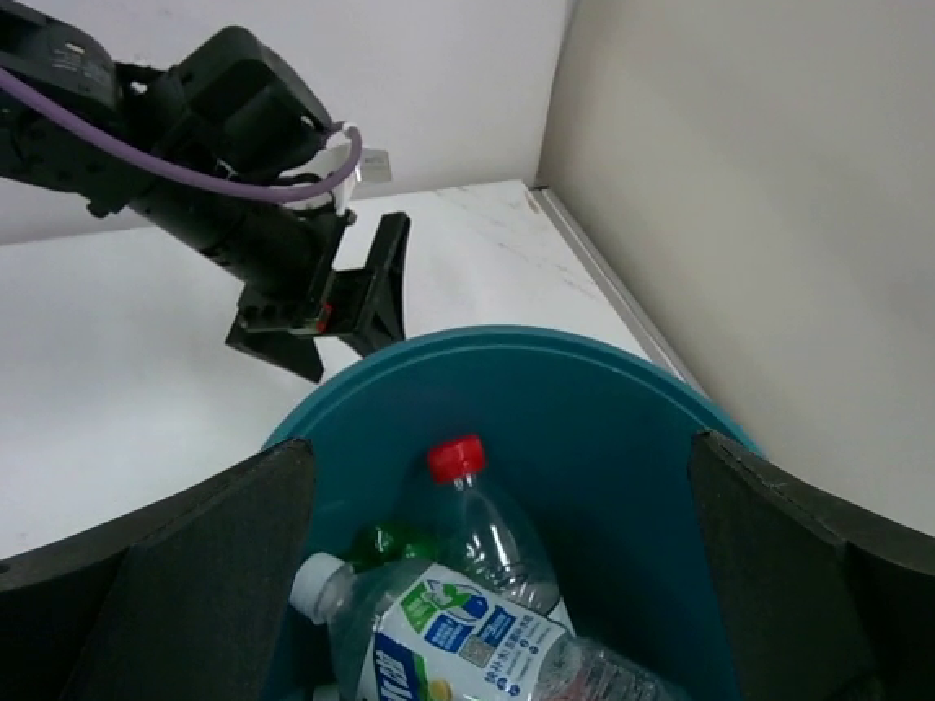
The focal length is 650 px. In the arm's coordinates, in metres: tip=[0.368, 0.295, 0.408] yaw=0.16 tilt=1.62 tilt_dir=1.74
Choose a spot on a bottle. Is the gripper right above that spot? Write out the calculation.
Bottle: at (465, 670)
Spot straight below the gripper: (421, 673)
Error right in the image ~ 0.017 m
Error up in the image ~ 0.001 m
Image right, in the arm's axes = (cos(yaw), sin(yaw)) = (cos(0.16), sin(0.16)) = (0.987, 0.159)
Image up, in the arm's axes = (-sin(yaw), cos(yaw)) = (-0.159, 0.987)
Move = error right * image right + error up * image up = 0.017 * (0.987, 0.159) + 0.001 * (-0.159, 0.987) = (0.017, 0.004) m
Target = tip + move = (0.368, 0.295) + (0.017, 0.004) = (0.385, 0.299) m
Distance to move = sqrt(0.017**2 + 0.004**2) = 0.017 m
Lined up (within 0.02 m)? 0.017 < 0.02, so yes
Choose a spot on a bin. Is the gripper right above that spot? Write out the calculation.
Bin: at (583, 426)
Spot straight below the gripper: (421, 673)
Error right in the image ~ 0.076 m
Error up in the image ~ 0.132 m
Image right, in the arm's axes = (cos(yaw), sin(yaw)) = (cos(0.16), sin(0.16)) = (0.987, 0.159)
Image up, in the arm's axes = (-sin(yaw), cos(yaw)) = (-0.159, 0.987)
Move = error right * image right + error up * image up = 0.076 * (0.987, 0.159) + 0.132 * (-0.159, 0.987) = (0.054, 0.142) m
Target = tip + move = (0.368, 0.295) + (0.054, 0.142) = (0.422, 0.437) m
Distance to move = sqrt(0.054**2 + 0.142**2) = 0.152 m
Lined up (within 0.02 m)? 0.152 >= 0.02, so no
